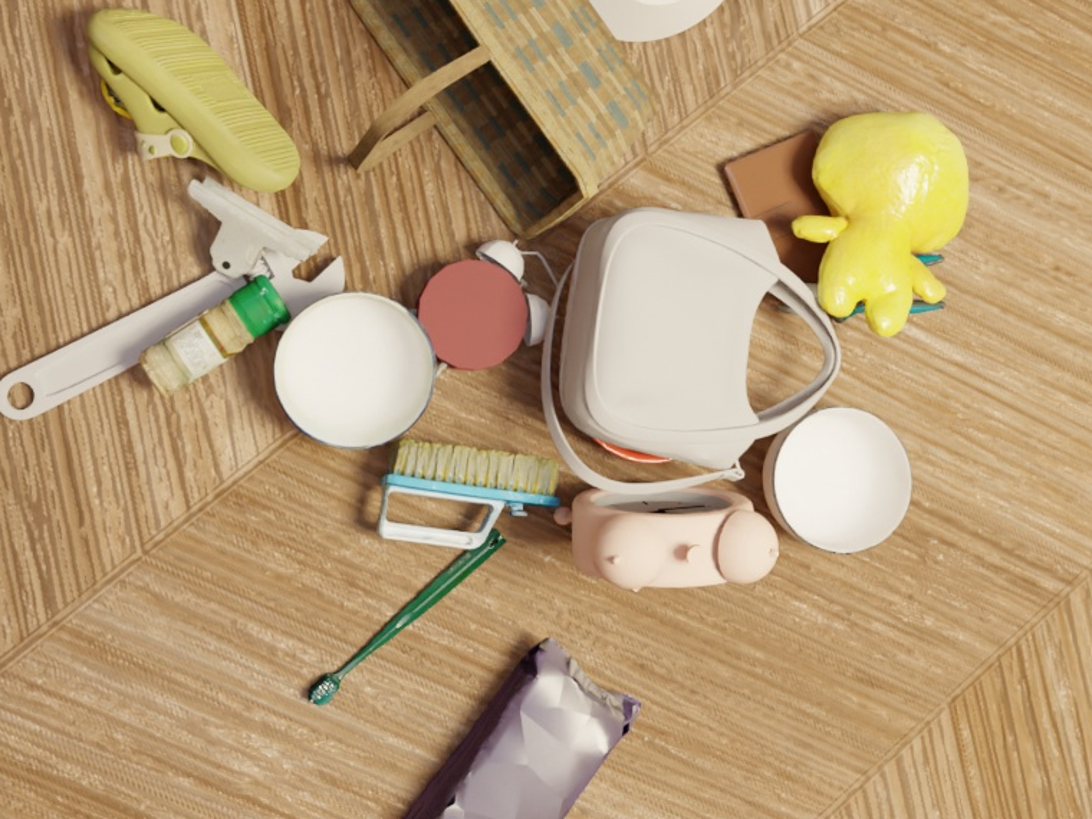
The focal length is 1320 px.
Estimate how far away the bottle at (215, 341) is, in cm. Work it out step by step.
Edges: (148, 379), (279, 293)
Actual size parallel to the image plane ~ 11.4 cm
Size in pixels = sqrt((279 - 148)**2 + (379 - 293)**2) = 157 px
Distance = focal length * actual size / size in pixels = 1320 * 11.4 / 157 = 95.8 cm
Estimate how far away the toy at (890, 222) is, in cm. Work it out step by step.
Edges: (882, 111), (883, 337)
Actual size parallel to the image plane ~ 17.7 cm
Size in pixels = sqrt((883 - 882)**2 + (337 - 111)**2) = 226 px
Distance = focal length * actual size / size in pixels = 1320 * 17.7 / 226 = 103.4 cm
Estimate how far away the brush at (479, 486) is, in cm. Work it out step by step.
Edges: (381, 479), (559, 504)
Actual size parallel to the image plane ~ 13.5 cm
Size in pixels = sqrt((559 - 381)**2 + (504 - 479)**2) = 180 px
Distance = focal length * actual size / size in pixels = 1320 * 13.5 / 180 = 99.0 cm
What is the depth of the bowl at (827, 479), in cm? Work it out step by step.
Edges: (762, 479), (912, 479)
Actual size parallel to the image plane ~ 11.8 cm
Size in pixels = 912 - 762 = 150 px
Distance = focal length * actual size / size in pixels = 1320 * 11.8 / 150 = 103.8 cm
